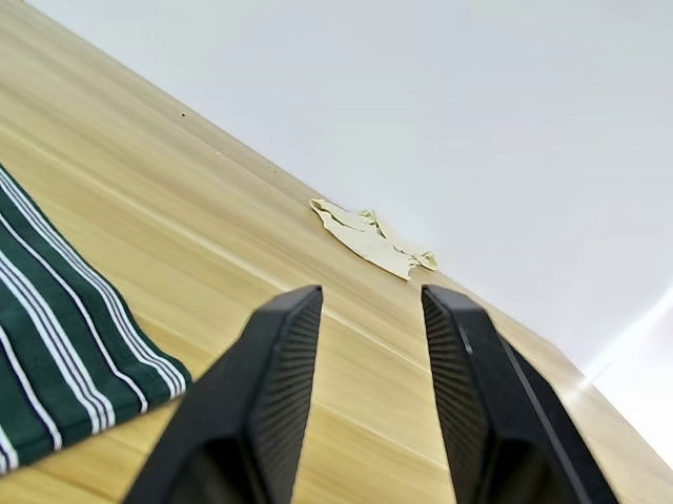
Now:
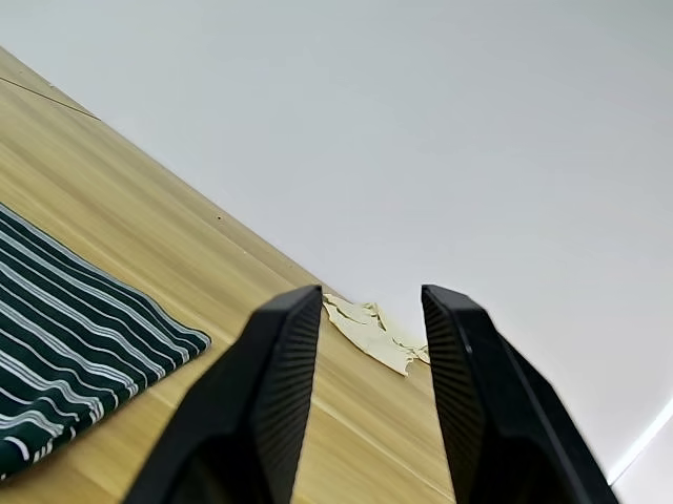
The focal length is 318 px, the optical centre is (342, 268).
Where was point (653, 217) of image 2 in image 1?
out of view
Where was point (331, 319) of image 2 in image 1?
[326, 226]
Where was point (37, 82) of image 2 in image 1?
out of view
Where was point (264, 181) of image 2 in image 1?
[230, 62]
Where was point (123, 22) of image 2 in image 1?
out of view
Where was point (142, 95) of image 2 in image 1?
out of view
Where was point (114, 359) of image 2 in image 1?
moved
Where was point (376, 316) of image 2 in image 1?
[375, 224]
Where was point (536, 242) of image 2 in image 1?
[555, 121]
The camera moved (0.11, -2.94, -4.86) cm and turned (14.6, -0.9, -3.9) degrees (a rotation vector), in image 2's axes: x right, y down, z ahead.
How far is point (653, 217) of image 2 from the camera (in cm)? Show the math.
Same point in image 1: out of view, so can't triangulate
Depth ~ 60.0 cm
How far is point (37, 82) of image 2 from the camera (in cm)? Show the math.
Same point in image 1: out of view, so can't triangulate
Depth ~ 63.9 cm
